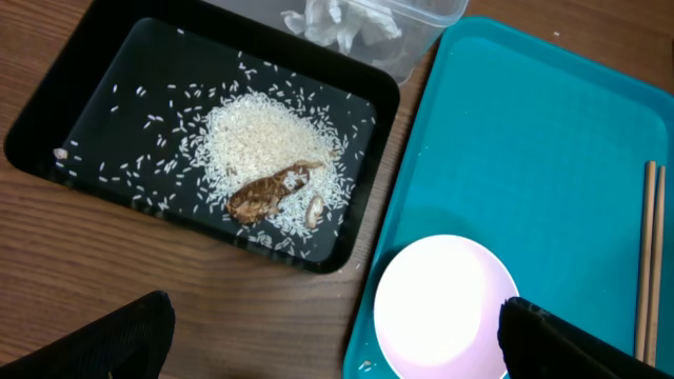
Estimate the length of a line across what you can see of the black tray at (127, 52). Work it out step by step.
Actual span ≈ 26.9 cm
Edge pixels: (53, 65), (373, 177)
Apparent span = √((373 − 53)² + (177 − 65)²) = 339 px
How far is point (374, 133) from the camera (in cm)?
32.7
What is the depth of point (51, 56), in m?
0.303
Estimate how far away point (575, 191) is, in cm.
35.2
